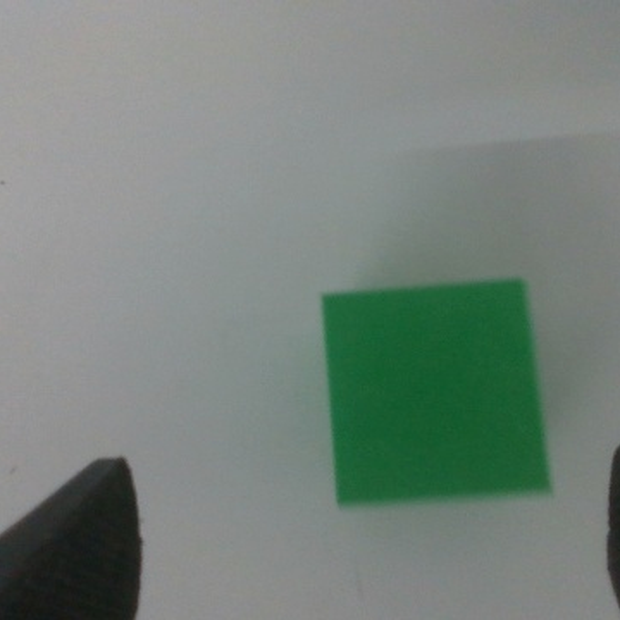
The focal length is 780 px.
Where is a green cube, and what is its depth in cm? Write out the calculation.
Location: (434, 398)
Endpoints: (428, 288), (443, 495)
Size in the image = √((443 - 428)² + (495 - 288)²) = 208 px
Actual size ≈ 4.9 cm
Distance from the camera = focal length × actual size / size in the image = 780 × 4.9 / 208 = 18.4 cm
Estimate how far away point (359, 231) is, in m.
0.24
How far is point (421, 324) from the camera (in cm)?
18.5
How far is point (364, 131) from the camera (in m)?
0.25
